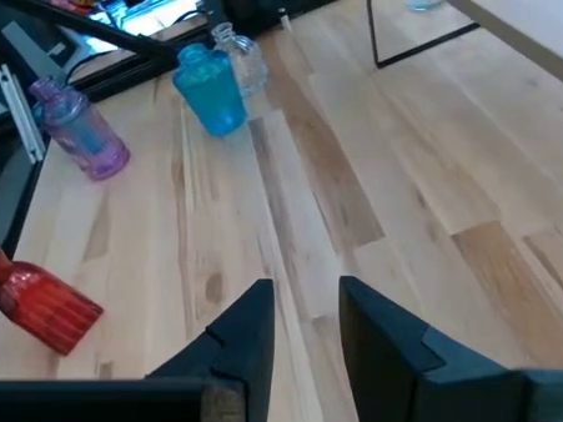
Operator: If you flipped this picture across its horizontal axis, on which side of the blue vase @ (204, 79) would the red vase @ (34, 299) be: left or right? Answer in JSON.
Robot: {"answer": "left"}
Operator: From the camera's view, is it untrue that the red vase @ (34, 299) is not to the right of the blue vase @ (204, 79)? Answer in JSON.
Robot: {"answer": "no"}
